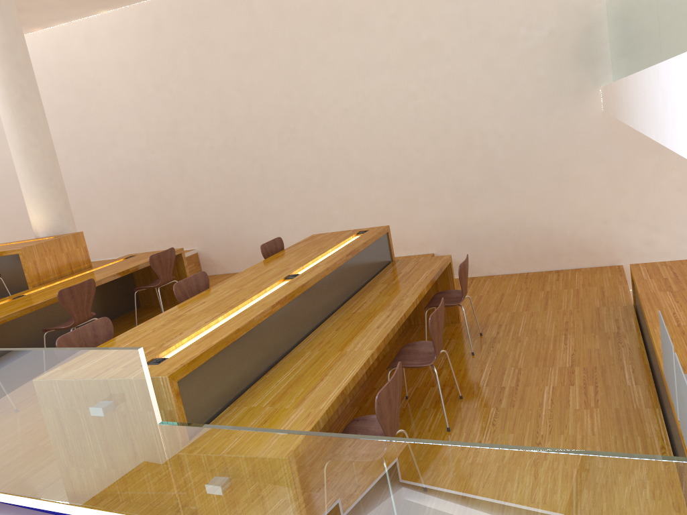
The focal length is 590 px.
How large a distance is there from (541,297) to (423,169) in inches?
76.0

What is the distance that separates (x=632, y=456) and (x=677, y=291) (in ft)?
9.35

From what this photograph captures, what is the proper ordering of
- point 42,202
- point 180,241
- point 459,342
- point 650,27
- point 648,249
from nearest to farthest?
point 650,27, point 459,342, point 648,249, point 42,202, point 180,241

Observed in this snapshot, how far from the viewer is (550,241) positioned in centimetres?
622

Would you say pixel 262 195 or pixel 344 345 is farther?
pixel 262 195

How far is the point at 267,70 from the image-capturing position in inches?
271

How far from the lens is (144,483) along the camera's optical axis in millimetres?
2497

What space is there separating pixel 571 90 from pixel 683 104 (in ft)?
16.2

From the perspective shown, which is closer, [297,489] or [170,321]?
[297,489]

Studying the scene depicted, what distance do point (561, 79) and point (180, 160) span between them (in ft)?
15.1

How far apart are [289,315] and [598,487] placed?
2116mm

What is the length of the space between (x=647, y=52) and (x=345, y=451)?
2287 mm

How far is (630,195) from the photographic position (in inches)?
230

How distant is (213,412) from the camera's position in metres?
2.73

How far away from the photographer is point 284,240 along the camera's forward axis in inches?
289

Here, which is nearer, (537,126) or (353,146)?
(537,126)

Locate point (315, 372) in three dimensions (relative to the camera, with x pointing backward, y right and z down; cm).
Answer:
(-303, -14, 59)

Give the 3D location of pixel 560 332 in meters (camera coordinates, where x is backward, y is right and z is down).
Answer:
(-4.57, 1.67, 0.57)

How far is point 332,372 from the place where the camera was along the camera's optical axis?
9.82 feet

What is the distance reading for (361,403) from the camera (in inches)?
157

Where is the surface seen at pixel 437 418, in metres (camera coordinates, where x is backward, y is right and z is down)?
(-3.59, 0.57, 0.97)

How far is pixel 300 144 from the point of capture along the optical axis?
6.96 metres

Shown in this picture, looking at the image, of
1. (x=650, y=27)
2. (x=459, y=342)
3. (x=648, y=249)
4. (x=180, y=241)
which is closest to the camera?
(x=650, y=27)
